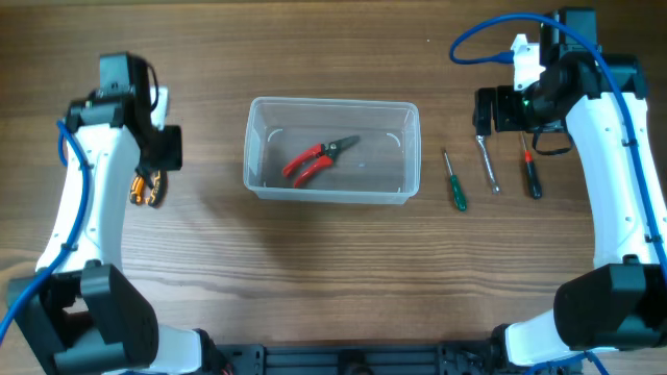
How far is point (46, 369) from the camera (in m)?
0.437
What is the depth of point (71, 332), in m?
0.443
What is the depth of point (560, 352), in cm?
55.5
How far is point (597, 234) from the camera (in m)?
0.467
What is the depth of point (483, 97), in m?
0.695
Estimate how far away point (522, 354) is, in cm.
64.1
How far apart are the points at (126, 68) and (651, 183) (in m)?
0.603
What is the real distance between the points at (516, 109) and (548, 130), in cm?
6.4
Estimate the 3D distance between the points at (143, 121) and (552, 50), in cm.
50.4
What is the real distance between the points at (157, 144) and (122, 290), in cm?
29.6
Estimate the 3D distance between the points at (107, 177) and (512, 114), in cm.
52.9
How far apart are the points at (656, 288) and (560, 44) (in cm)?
29.3
